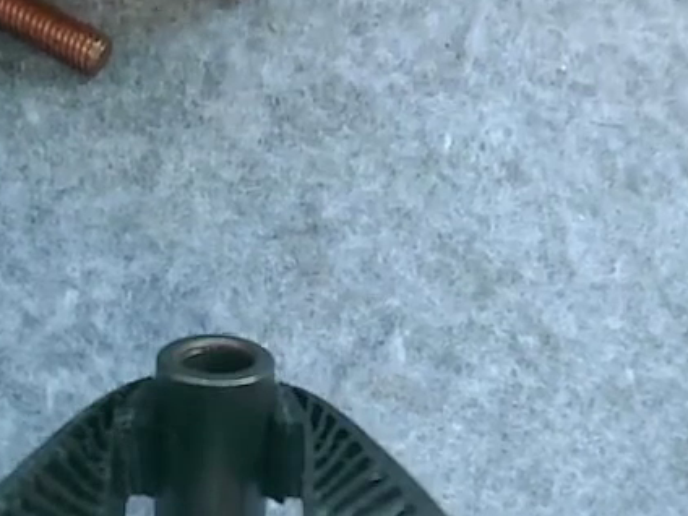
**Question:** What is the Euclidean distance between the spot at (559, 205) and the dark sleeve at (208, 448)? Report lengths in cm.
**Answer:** Approx. 9cm

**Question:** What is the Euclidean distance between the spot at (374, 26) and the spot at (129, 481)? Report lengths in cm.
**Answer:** Approx. 11cm

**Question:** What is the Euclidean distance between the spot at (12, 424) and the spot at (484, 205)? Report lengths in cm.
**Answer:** Approx. 11cm

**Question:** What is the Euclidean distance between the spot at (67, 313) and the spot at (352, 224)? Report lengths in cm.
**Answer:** Approx. 6cm

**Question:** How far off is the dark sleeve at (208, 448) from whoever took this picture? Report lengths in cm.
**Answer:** Approx. 11cm

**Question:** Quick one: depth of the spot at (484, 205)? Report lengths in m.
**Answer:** Approx. 0.16m

